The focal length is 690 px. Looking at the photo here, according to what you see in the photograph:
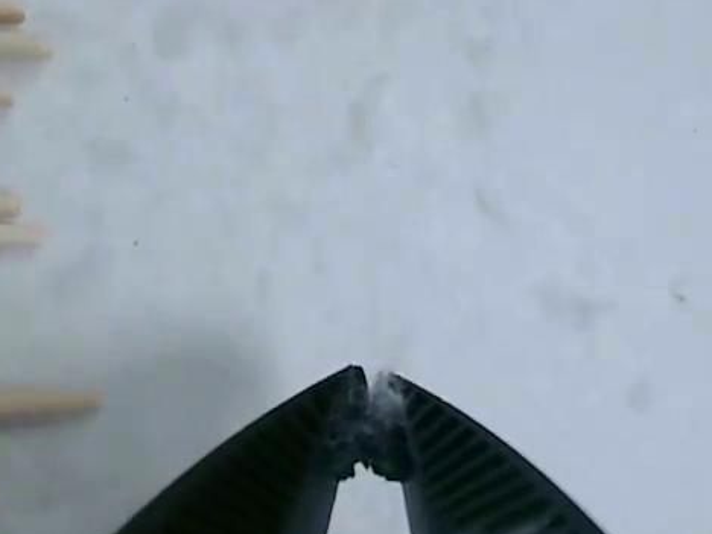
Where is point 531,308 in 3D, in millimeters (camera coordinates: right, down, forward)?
(40, 9, 157)

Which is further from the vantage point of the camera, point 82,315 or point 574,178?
point 574,178

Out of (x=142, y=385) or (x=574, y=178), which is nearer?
(x=142, y=385)

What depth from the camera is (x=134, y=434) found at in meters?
0.130

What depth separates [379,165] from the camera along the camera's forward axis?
0.155 metres

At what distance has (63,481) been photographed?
12.5 cm

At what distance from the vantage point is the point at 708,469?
0.160m

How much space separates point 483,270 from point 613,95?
63 millimetres

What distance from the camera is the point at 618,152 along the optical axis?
0.173 m

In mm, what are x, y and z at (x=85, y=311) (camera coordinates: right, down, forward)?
(-50, 8, 132)

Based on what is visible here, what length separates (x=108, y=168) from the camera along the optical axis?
139mm

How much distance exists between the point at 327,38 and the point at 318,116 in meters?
0.019

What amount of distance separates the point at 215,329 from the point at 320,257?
0.086 feet

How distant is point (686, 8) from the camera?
0.191m

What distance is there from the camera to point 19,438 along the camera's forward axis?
0.125 metres

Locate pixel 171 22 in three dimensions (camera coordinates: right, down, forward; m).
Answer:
(-0.039, -0.052, 0.149)

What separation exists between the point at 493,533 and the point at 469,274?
73 millimetres

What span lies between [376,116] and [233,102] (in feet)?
0.104

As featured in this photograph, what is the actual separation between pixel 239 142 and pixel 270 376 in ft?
0.162

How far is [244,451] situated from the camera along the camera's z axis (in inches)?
4.18
